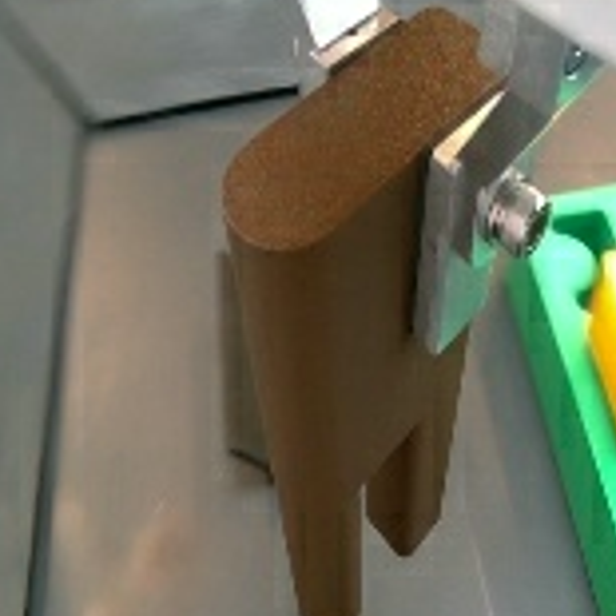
Input: Say the depth of the point at (447,494). Report lengths in meters. Tell me briefly.
Output: The point at (447,494) lies at roughly 0.355 m from the camera.
Input: Say the depth of the point at (546,566). Report lengths in meters. Tell me briefly.
Output: The point at (546,566) lies at roughly 0.325 m from the camera.
Input: Say the depth of the point at (403,407). Report lengths in meters. Tell me briefly.
Output: The point at (403,407) lies at roughly 0.166 m from the camera.
Input: Say the depth of the point at (478,149). Report lengths in meters. Tell me briefly.
Output: The point at (478,149) lies at roughly 0.117 m from the camera.
